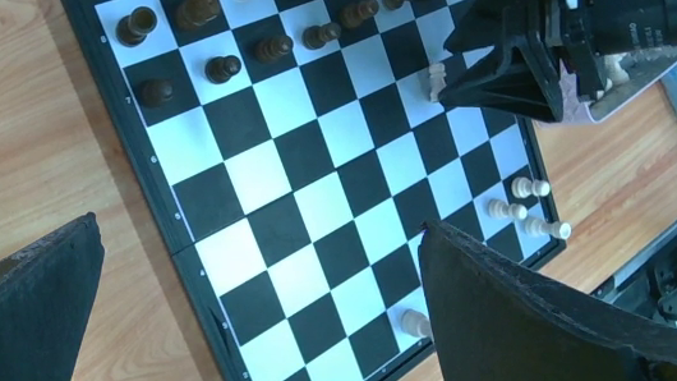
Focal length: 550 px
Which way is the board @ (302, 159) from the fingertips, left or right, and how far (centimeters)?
2.4 cm right

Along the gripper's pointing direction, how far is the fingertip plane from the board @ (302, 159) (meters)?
0.145 m

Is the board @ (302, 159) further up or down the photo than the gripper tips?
up

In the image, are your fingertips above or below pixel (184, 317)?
above

